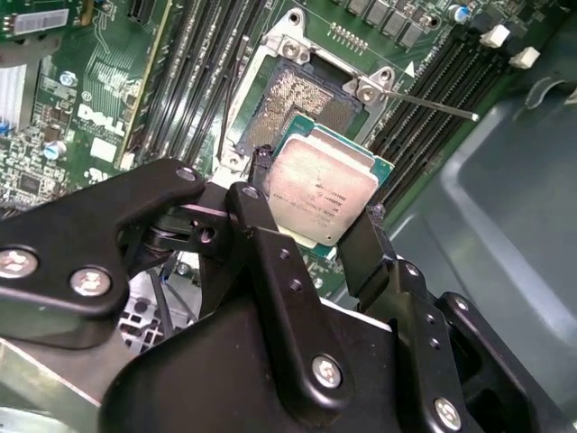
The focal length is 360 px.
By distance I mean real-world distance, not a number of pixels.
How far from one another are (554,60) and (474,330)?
151mm

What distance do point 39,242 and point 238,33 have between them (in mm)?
150

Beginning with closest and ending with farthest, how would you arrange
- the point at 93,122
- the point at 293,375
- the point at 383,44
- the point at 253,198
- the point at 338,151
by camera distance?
1. the point at 293,375
2. the point at 253,198
3. the point at 338,151
4. the point at 383,44
5. the point at 93,122

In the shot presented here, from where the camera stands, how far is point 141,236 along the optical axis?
9.7 cm

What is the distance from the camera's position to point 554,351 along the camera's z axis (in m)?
0.123

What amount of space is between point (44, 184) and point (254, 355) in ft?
0.724

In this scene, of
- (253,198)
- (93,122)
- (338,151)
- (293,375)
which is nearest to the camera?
(293,375)

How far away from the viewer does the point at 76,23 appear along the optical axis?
0.518 ft

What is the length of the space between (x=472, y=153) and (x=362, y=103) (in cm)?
7.2

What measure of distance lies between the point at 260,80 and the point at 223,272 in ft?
0.407

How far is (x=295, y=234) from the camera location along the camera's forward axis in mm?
158

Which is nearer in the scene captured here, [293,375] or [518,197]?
[293,375]

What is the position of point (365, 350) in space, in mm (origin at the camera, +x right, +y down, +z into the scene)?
(18, 32, 83)

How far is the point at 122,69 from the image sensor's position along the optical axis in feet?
0.616

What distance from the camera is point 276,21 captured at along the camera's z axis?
6.89 inches

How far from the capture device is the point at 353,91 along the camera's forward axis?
7.54 inches

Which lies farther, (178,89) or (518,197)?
(178,89)

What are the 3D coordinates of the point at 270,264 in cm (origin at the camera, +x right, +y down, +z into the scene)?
(-0.4, 1.2, 8.2)

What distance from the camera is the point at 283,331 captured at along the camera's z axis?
67 mm

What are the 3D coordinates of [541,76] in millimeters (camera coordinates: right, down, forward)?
(129, -69, 178)

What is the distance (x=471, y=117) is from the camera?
124mm

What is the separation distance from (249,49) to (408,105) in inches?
3.60
